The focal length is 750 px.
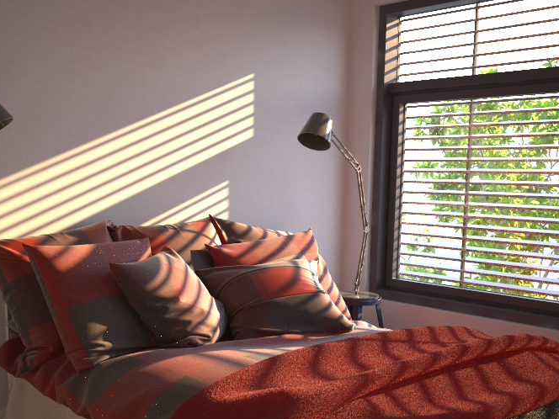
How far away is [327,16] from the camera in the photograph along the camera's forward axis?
507 cm

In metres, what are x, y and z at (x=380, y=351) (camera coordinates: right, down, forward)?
(0.39, 0.55, 2.91)

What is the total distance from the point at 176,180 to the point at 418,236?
175 centimetres

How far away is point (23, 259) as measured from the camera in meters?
3.32

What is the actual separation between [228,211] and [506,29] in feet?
6.39

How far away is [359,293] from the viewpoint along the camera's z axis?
486 centimetres

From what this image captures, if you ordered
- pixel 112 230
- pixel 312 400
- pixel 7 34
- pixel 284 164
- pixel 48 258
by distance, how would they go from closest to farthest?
pixel 312 400
pixel 48 258
pixel 7 34
pixel 112 230
pixel 284 164

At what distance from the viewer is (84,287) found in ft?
10.4

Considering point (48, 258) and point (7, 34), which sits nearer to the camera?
point (48, 258)

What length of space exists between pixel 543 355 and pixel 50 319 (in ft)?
7.00

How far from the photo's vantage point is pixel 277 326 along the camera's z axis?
11.3ft

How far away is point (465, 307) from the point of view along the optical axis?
4688 mm

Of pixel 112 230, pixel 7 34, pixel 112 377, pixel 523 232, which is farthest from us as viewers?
pixel 523 232

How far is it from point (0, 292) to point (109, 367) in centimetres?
92

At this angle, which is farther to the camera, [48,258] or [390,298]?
[390,298]

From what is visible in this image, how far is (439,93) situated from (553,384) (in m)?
2.48

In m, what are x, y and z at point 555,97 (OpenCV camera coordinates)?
(1.54, -0.62, 4.41)

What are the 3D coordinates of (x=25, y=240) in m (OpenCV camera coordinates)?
(-1.19, 0.14, 3.43)

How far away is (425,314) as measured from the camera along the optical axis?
4.84 m

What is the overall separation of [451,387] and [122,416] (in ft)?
3.97

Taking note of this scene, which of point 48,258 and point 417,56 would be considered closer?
point 48,258

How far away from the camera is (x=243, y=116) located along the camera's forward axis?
15.1 ft

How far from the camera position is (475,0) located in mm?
4709
